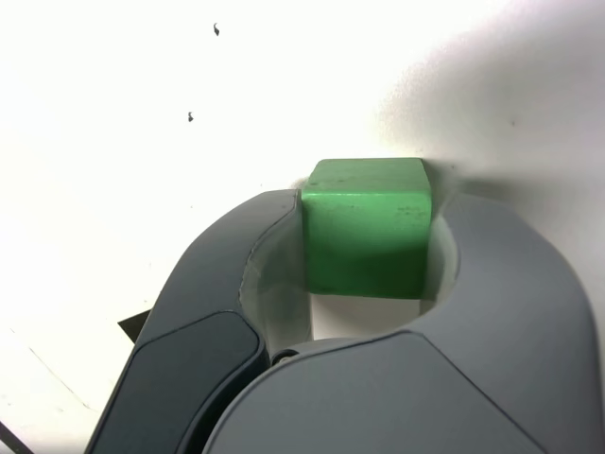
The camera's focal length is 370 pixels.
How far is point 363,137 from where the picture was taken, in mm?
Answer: 145 millimeters
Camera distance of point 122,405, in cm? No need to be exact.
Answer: 6 centimeters
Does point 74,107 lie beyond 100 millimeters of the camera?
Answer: yes
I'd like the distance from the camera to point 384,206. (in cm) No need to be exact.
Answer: 11 centimeters
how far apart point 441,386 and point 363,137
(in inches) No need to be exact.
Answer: 4 inches
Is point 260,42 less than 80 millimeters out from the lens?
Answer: no
